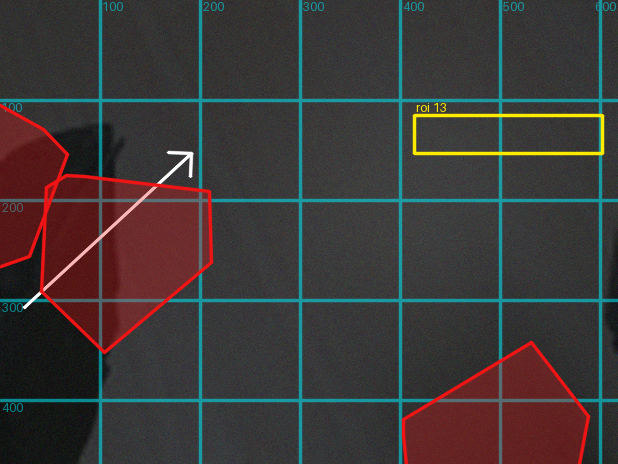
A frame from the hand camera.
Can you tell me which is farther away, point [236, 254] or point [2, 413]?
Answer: Point [236, 254]
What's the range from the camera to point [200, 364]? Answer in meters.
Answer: About 0.162 m
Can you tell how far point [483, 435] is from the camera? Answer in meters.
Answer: About 0.143 m
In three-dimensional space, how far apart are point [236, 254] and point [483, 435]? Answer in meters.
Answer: About 0.051 m
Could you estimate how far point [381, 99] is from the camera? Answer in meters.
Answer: About 0.170 m
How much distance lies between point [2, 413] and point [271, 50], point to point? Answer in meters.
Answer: About 0.123 m
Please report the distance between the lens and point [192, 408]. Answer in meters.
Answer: About 0.160 m
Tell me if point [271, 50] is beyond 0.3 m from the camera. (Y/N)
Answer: N
